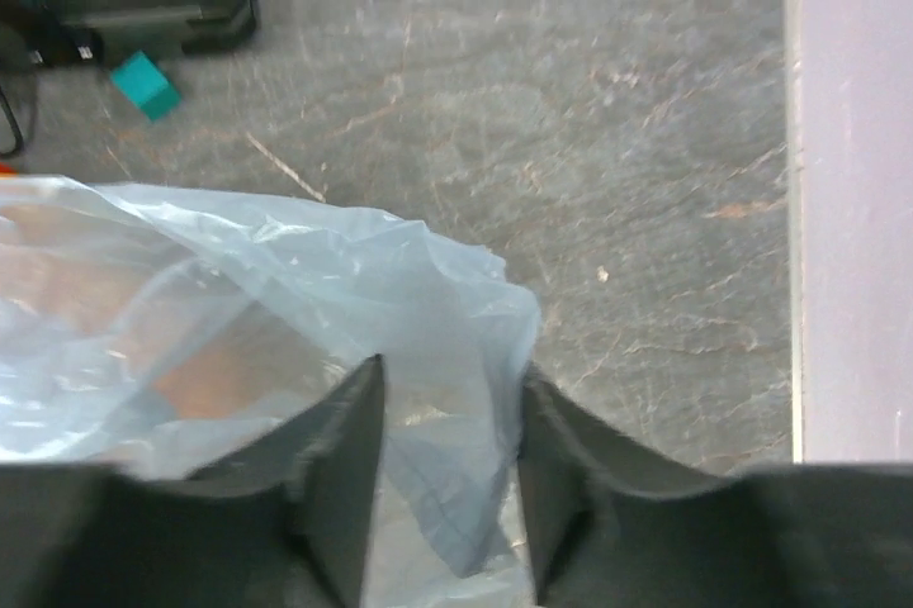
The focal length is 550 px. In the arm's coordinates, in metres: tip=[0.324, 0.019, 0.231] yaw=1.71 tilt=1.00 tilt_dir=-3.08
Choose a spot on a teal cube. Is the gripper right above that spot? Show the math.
Teal cube: pixel (140, 79)
Where the gripper would land: (408, 364)
Gap right in the picture ≈ -0.169 m
Gap up in the picture ≈ 0.175 m
Picture right, in the arm's axes = (cos(yaw), sin(yaw)) = (cos(1.71), sin(1.71)) = (-0.139, 0.990)
Picture up, in the arm's axes = (-sin(yaw), cos(yaw)) = (-0.990, -0.139)
Move = gap right × picture right + gap up × picture up = -0.169 × (-0.139, 0.990) + 0.175 × (-0.990, -0.139) = (-0.150, -0.192) m
New position = tip + move = (0.324, 0.019) + (-0.150, -0.192) = (0.174, -0.173) m
Distance to move = √((-0.150)² + (-0.192)²) = 0.244 m
Lined up (within 0.02 m)? 0.244 ≥ 0.02, so no
